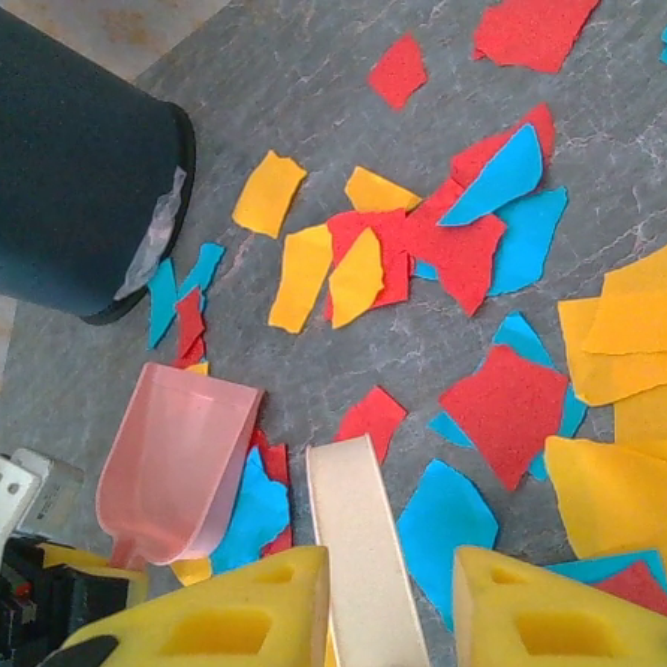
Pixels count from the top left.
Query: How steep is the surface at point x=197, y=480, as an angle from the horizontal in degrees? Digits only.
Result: 1
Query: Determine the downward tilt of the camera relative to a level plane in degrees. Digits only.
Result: 44
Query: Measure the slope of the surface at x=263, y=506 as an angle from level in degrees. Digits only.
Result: 5
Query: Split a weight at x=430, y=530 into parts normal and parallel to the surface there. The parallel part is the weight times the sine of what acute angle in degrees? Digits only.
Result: 1
